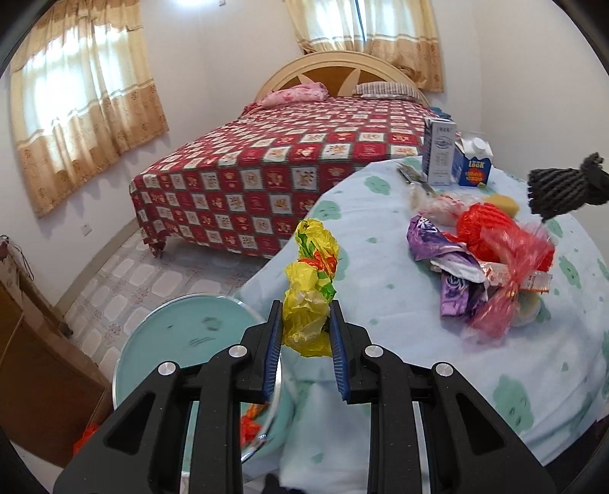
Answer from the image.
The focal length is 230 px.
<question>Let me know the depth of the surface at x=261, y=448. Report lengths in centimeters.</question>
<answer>14 cm</answer>
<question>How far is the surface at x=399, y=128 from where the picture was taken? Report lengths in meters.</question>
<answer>0.75 m</answer>
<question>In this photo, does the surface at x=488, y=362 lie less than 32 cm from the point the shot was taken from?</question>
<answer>yes</answer>
